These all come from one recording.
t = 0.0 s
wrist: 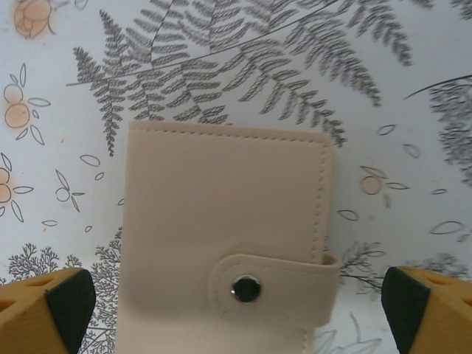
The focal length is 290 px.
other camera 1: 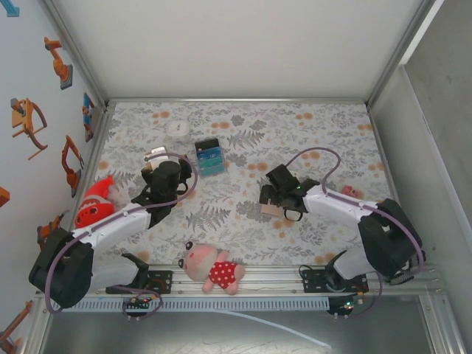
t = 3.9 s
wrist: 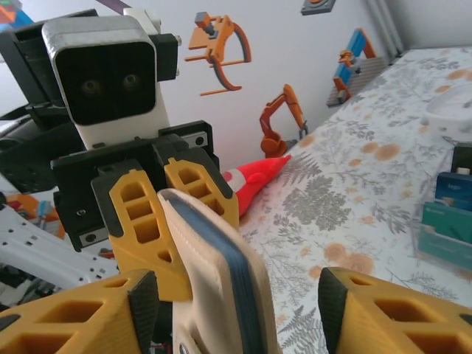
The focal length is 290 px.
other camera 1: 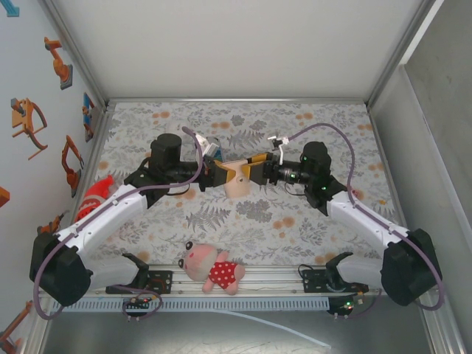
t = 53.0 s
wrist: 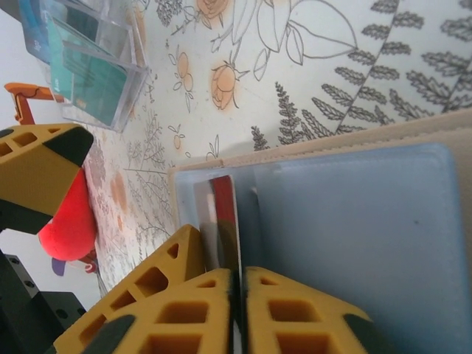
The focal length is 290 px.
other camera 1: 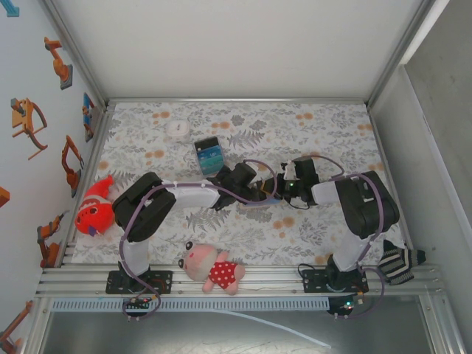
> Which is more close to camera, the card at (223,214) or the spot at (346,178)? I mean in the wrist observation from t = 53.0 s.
The spot at (346,178)
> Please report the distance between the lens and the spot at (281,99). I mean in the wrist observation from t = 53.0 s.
~92 millimetres
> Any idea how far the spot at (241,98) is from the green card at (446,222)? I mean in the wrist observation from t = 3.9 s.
~522 millimetres
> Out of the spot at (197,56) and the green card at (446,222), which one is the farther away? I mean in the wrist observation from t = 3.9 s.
The spot at (197,56)
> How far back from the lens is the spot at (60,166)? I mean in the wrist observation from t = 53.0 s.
~170 millimetres
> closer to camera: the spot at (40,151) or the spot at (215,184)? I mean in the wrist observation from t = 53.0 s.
The spot at (215,184)
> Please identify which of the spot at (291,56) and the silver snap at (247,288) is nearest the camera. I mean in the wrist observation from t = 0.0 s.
The silver snap at (247,288)
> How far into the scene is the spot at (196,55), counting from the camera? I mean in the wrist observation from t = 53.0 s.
~133 millimetres
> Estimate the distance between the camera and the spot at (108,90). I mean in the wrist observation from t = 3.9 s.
~138 millimetres
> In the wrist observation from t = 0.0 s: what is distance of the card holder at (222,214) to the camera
~95 millimetres
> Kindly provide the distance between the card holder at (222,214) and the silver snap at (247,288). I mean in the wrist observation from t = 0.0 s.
~25 millimetres
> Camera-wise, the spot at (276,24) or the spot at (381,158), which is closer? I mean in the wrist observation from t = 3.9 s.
The spot at (381,158)
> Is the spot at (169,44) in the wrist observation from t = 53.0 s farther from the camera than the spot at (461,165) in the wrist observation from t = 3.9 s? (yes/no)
No
